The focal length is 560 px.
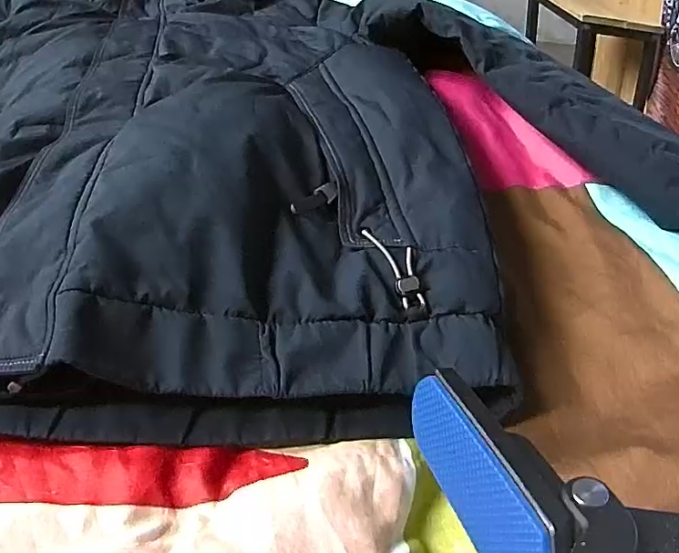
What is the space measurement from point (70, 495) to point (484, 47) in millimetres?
463

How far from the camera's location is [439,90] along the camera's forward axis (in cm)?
48.6

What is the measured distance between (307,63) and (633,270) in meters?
0.349

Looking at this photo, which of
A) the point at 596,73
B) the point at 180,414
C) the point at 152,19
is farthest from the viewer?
the point at 596,73

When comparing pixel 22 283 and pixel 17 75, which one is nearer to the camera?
pixel 22 283

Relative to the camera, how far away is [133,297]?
0.270 m

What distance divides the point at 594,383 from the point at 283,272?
0.196 m

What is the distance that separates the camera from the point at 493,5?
1.983 metres

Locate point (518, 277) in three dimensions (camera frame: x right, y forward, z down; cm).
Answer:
(11.8, 35.5, 0.3)

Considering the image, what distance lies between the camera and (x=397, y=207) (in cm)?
35.2

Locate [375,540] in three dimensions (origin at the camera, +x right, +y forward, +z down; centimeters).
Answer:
(2.2, 22.8, 11.4)

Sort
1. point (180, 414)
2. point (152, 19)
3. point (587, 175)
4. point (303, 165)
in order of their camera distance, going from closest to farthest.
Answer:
point (180, 414) → point (303, 165) → point (587, 175) → point (152, 19)

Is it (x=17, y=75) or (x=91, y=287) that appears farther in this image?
(x=17, y=75)

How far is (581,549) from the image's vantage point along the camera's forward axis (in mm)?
69

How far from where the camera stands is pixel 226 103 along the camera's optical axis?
1.264 ft

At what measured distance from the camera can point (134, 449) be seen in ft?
0.800

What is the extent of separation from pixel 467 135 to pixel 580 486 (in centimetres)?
39.4

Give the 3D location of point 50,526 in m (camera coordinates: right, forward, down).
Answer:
(-0.116, 0.204, 0.113)

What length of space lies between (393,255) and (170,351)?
13.6cm

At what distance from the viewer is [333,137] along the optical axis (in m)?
0.397

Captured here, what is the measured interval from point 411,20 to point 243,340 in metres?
0.367

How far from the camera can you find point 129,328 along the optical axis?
261 millimetres

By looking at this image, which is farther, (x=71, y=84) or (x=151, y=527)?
(x=71, y=84)
